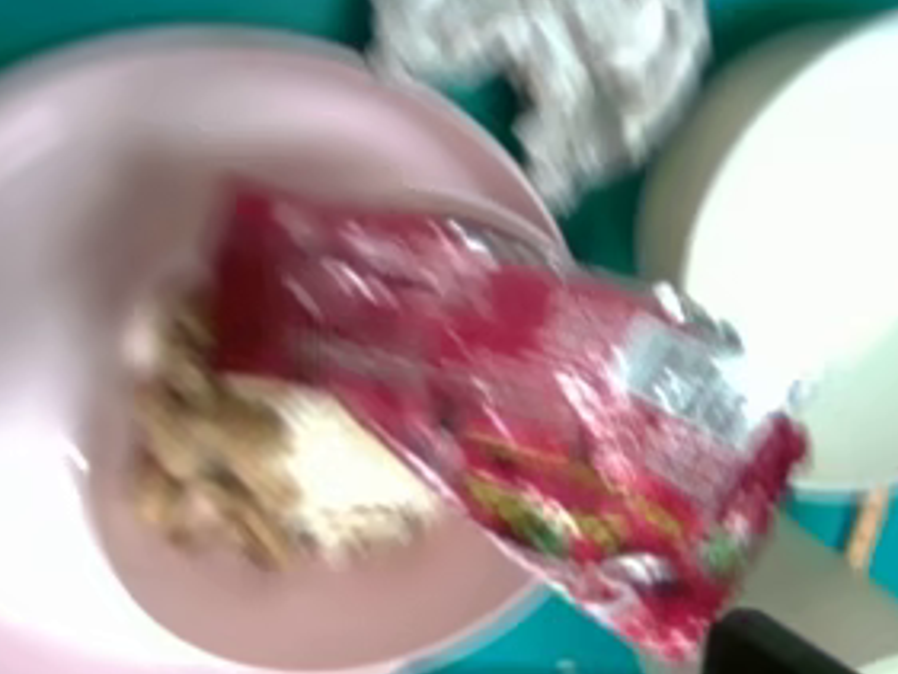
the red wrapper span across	50 millimeters.
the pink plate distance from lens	225 millimeters.
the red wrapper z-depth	215 millimeters.
